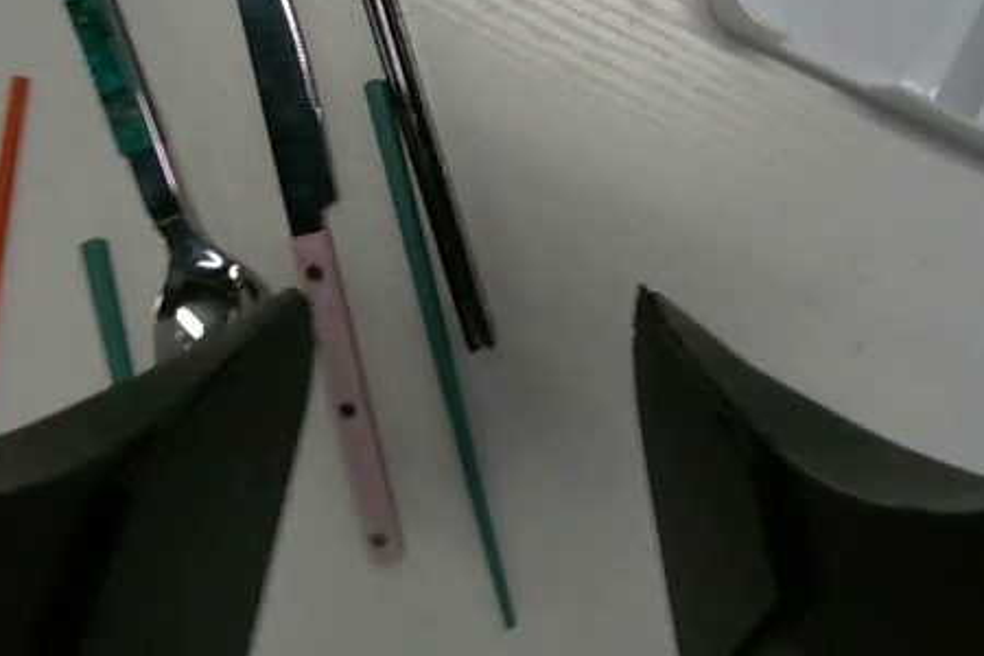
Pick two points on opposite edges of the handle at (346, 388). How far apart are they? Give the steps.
Physical size ≈ 11.6 cm
Edge pixels: (310, 235), (388, 565)
Apparent size = √((388 - 310)² + (565 - 235)²) = 339 px
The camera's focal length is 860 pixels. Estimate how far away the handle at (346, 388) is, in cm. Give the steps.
Depth = focal length · physical size / apparent size = 860 · 11.6 / 339 = 29.4 cm
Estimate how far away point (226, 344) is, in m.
0.114
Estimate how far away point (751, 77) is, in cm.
26.2
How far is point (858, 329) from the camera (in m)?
0.273
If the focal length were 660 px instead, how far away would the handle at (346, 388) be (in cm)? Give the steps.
Depth = focal length · physical size / apparent size = 660 · 11.6 / 339 = 22.6 cm
